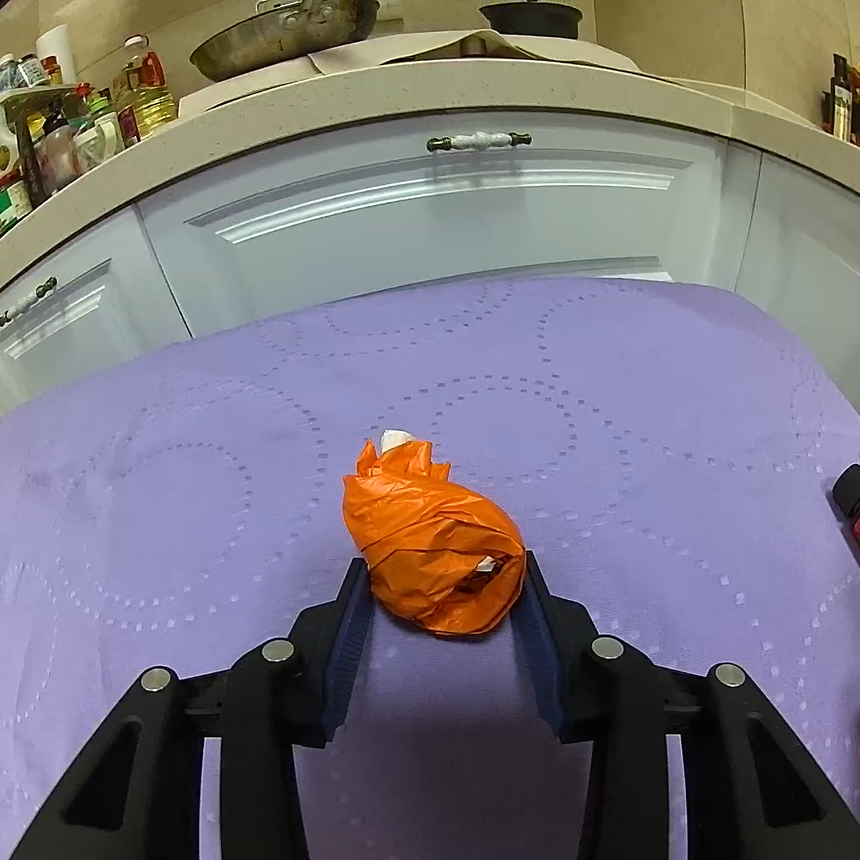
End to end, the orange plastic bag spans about 5.5 cm.
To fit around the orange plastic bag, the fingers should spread 3.8 cm.
